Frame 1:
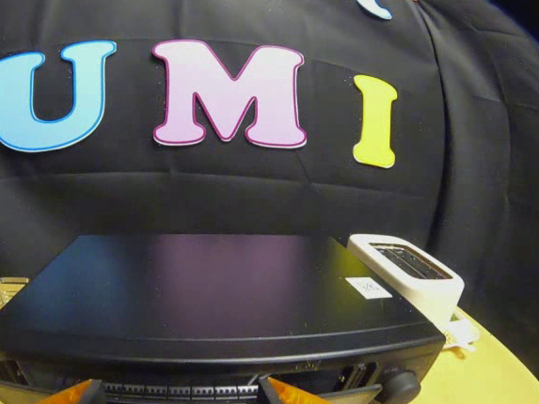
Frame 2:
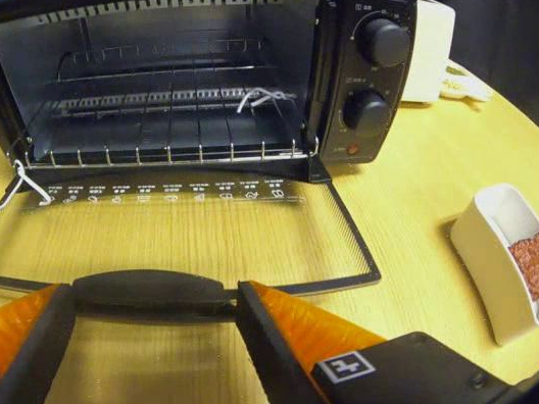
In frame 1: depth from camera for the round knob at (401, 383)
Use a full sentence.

The range from the camera to the round knob at (401, 383) is 6.6 inches.

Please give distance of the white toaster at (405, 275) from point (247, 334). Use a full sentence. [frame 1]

The real-world distance between the white toaster at (405, 275) and point (247, 334) is approximately 11.2 inches.

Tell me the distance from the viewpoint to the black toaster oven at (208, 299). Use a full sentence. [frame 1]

From the lens, the black toaster oven at (208, 299) is about 7.6 inches away.

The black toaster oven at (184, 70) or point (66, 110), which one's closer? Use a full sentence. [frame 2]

Of the black toaster oven at (184, 70) and point (66, 110), the one nearer the lens is point (66, 110).

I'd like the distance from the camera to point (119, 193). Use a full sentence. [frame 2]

The range from the camera to point (119, 193) is 10.3 inches.

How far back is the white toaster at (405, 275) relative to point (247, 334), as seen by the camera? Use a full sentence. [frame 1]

From the viewpoint, the white toaster at (405, 275) is farther than point (247, 334) by approximately 8.2 inches.

